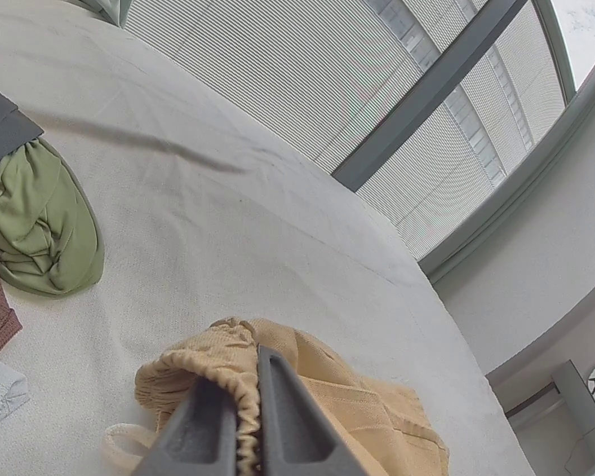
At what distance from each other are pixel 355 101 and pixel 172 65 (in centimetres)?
85.6

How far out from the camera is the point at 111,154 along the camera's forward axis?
1.032ft

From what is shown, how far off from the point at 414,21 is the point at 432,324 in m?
1.270

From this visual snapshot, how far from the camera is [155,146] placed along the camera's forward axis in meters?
0.402

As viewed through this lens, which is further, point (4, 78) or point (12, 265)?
point (4, 78)

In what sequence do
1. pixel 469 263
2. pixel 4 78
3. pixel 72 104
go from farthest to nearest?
pixel 469 263 > pixel 72 104 > pixel 4 78

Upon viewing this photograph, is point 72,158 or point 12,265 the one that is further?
point 72,158

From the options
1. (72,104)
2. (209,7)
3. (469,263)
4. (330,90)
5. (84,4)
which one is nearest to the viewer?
(72,104)

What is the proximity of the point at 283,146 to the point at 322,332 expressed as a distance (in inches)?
32.69

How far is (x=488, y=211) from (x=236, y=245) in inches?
77.53

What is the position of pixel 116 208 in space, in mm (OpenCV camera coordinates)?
(-192, -28, 274)

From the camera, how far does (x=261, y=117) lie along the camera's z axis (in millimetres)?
1202

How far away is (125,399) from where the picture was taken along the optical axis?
17.2 cm

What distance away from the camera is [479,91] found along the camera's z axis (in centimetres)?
136.6

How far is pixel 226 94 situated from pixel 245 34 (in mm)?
255

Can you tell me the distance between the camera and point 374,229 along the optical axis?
1223 mm

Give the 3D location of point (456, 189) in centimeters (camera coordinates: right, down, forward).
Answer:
(102.7, -28.6, 178.8)

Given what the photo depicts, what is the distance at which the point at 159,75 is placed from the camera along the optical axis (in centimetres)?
65.0

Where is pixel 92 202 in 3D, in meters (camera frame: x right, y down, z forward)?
(-0.209, -0.032, 0.251)

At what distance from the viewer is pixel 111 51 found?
1.735 feet

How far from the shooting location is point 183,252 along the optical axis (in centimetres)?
31.3

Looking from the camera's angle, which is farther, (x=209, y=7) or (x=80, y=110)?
(x=209, y=7)

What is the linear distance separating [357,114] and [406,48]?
0.403 metres
